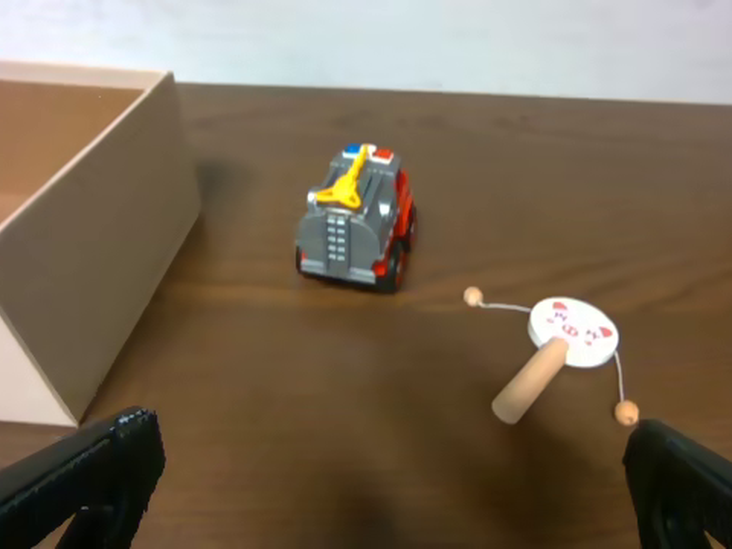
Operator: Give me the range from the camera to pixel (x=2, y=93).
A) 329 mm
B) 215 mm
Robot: A) 329 mm
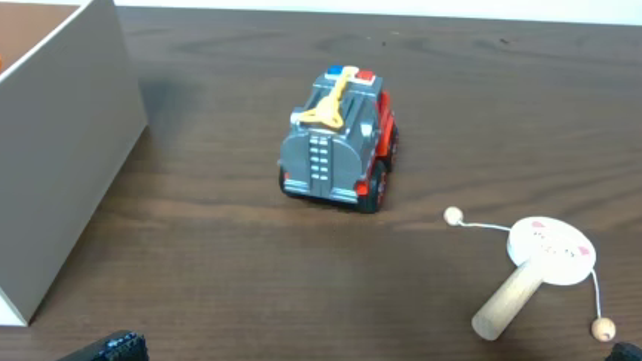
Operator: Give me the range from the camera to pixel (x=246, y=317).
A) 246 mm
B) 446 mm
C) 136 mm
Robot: A) 246 mm
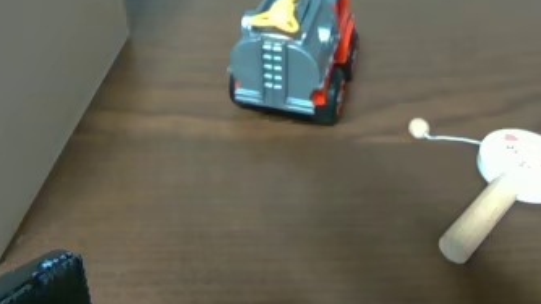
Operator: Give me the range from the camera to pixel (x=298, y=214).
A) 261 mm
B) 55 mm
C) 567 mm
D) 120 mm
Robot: A) 261 mm
